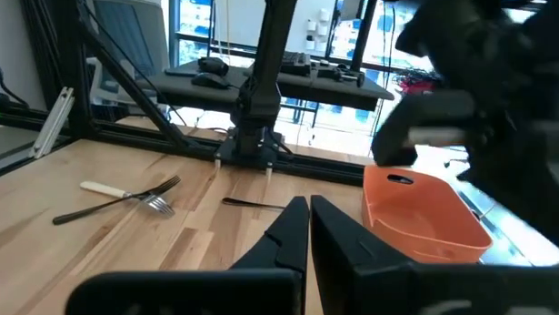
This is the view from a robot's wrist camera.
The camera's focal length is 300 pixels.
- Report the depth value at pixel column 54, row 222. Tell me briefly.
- Approximately 38.8 centimeters.
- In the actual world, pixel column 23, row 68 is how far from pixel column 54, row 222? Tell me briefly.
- About 297.3 centimeters, straight-line.
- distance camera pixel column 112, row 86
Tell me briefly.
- I'd say 194.2 centimeters.
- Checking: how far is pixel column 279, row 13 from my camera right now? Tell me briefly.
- 46.4 centimeters.
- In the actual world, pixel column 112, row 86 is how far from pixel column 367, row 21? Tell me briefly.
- I get 165.1 centimeters.
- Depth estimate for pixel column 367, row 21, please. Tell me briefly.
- Somewhere near 118.2 centimeters.
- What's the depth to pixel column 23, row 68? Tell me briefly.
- I'd estimate 251.2 centimeters.
